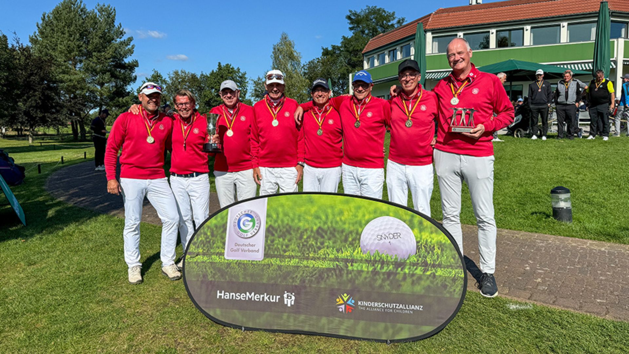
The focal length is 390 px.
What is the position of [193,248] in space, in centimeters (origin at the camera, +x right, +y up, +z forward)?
(-106, -63, 341)

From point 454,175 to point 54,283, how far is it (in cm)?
477

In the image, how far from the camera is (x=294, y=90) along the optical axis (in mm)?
51281

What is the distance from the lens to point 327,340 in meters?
3.25

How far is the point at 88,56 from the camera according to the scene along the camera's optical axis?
48562 millimetres

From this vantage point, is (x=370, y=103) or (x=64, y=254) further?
(x=64, y=254)

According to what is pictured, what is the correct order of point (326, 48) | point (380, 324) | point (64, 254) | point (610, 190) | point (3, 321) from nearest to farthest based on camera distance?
point (380, 324), point (3, 321), point (64, 254), point (610, 190), point (326, 48)

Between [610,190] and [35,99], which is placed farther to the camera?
[35,99]

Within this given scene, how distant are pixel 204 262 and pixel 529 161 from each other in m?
9.84

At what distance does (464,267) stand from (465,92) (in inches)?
72.8

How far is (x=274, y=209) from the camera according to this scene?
3326 millimetres

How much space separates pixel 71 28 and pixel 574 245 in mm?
56850

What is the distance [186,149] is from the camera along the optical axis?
15.1 feet

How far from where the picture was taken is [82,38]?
48750mm

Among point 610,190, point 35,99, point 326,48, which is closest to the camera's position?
point 610,190

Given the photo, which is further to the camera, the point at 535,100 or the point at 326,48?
the point at 326,48

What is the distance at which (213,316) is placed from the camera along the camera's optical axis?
133 inches

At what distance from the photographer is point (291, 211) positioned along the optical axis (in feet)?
10.8

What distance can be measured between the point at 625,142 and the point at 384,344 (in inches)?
482

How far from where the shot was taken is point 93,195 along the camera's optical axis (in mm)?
10477

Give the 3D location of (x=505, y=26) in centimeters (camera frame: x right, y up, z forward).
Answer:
(1605, 1264, 3259)

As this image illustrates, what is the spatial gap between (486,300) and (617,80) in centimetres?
3515

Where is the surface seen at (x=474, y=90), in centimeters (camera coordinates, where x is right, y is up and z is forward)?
(160, 86, 388)
